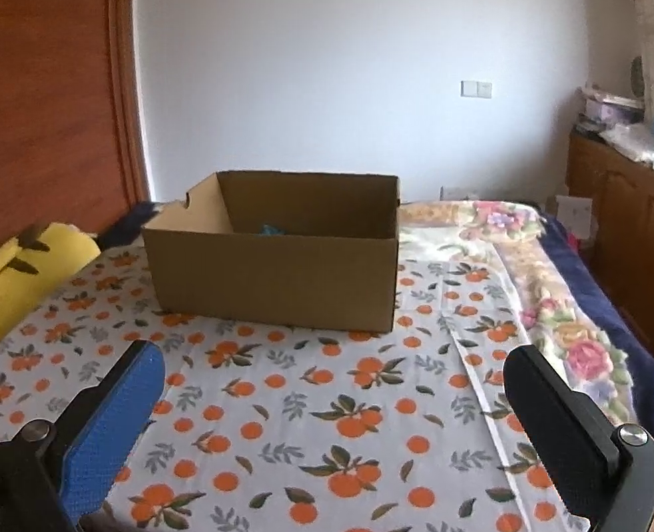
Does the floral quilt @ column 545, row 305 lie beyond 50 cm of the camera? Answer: yes
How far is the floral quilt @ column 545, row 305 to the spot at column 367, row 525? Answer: 82 cm
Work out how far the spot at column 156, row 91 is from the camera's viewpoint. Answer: 215 cm
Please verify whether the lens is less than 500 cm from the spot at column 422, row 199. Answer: yes
